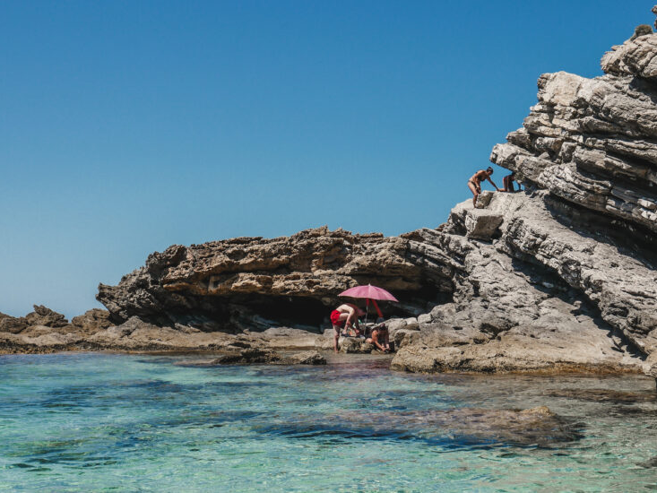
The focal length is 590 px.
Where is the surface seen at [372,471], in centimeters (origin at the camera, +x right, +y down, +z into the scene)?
(51, 263, 689)

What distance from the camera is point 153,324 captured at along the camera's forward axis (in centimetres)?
3167

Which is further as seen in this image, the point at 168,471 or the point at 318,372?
the point at 318,372

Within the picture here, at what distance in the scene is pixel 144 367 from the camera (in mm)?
20045

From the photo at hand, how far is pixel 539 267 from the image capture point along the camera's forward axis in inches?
806

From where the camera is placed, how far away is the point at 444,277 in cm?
2592

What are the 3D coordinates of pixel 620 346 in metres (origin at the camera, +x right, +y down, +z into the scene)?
(7.64, 2.62, 15.61)

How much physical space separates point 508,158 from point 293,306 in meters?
14.0

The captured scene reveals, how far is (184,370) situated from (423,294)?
48.8ft

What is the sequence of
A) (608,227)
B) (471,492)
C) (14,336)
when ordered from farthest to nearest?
(14,336), (608,227), (471,492)

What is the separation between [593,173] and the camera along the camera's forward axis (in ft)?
56.3

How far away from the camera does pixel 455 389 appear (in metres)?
12.7

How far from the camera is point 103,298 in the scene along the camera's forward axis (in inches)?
1339

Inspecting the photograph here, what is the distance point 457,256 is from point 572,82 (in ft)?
25.4

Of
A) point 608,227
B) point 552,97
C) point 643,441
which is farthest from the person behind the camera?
point 552,97

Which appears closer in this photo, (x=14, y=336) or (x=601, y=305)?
(x=601, y=305)

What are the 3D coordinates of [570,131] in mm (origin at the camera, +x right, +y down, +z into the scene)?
(8053, -3835, 19826)

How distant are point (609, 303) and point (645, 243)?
348 cm

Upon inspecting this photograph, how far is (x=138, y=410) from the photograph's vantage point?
1131 cm

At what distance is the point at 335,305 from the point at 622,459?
22192mm

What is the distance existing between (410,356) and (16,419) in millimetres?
9815

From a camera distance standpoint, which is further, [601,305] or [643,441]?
[601,305]

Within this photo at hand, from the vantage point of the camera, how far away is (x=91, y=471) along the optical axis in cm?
699
